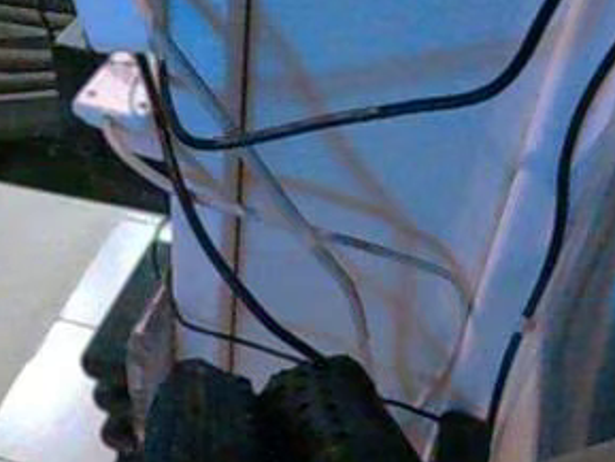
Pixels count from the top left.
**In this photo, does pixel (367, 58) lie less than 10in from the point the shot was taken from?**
no

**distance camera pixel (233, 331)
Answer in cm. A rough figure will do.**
It's roughly 58cm from the lens.

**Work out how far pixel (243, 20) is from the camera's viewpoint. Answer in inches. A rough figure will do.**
Looks like 18in.

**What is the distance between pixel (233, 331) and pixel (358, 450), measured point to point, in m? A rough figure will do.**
Looks like 0.51m.

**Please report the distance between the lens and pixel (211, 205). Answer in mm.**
It's 494mm away.

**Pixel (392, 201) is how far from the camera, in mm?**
It's about 517mm away.

